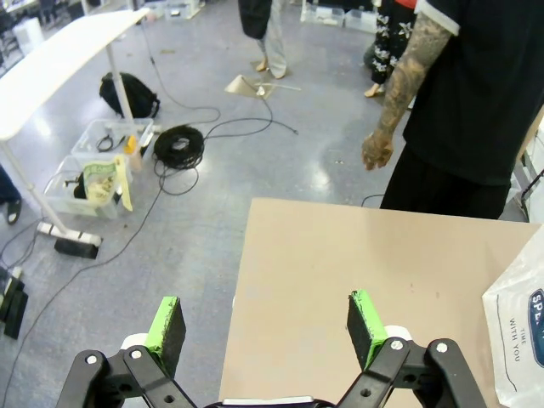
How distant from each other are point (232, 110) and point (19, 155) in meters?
2.068

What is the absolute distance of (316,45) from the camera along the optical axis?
122.07 inches

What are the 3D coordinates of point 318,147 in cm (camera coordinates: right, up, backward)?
(36.5, 43.5, -207.5)

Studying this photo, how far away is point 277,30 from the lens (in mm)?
2304

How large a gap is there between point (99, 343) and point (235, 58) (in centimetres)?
279.8

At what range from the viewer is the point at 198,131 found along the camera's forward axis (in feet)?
7.047

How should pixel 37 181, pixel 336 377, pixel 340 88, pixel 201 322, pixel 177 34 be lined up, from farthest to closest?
pixel 177 34 > pixel 340 88 > pixel 37 181 > pixel 201 322 > pixel 336 377

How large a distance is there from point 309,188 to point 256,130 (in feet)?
2.128

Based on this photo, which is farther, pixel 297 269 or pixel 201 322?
pixel 201 322

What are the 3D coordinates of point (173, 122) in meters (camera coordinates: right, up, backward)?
(-0.718, 0.689, -2.285)

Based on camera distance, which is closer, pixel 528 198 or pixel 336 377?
pixel 336 377

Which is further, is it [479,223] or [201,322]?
[201,322]

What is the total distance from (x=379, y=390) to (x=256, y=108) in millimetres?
2434

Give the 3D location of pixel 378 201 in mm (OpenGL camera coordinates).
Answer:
(688, 53, -1788)

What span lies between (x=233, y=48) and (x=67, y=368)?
10.652 feet

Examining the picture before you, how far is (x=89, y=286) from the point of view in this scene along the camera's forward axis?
5.024 ft

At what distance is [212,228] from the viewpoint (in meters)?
1.721

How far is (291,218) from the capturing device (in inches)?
24.42

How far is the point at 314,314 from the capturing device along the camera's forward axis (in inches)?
19.81

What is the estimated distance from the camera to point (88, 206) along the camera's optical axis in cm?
172.9

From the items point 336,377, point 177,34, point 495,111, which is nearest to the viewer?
point 336,377

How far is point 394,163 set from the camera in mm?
1987

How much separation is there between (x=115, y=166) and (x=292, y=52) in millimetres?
2253
